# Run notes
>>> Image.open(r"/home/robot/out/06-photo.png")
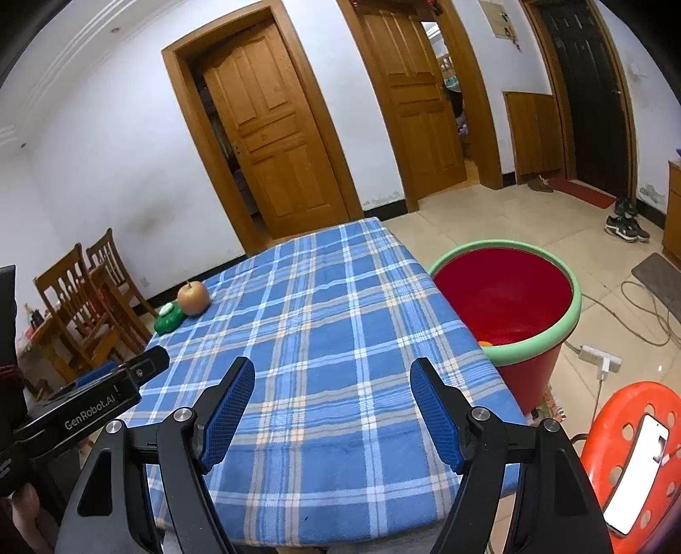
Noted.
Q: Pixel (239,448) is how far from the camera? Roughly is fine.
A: 21 centimeters
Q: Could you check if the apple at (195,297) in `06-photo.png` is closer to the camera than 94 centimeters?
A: yes
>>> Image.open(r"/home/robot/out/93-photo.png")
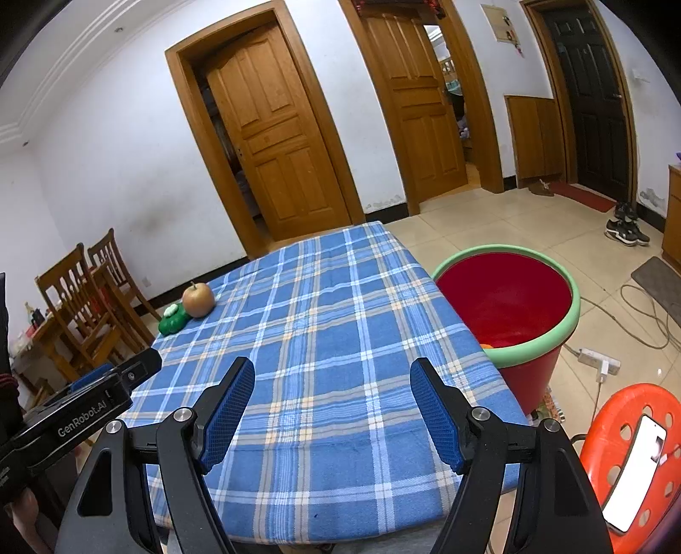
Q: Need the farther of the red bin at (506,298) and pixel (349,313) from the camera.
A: the red bin at (506,298)
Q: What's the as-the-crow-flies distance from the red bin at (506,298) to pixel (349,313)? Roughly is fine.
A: 31 centimeters
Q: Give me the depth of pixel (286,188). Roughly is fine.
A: 213 centimeters
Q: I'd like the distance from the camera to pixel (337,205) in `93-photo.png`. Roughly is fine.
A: 212 centimeters
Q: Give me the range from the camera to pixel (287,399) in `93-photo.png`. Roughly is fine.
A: 26 centimeters
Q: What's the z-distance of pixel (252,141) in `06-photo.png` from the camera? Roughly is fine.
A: 190 centimeters
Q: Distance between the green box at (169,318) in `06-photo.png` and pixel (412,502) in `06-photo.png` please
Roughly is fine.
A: 52 centimeters
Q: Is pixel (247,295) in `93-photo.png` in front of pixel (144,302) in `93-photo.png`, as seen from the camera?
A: yes
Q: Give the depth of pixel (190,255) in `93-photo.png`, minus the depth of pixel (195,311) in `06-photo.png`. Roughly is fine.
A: 154 centimeters
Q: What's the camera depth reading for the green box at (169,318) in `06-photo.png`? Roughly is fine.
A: 46 centimeters
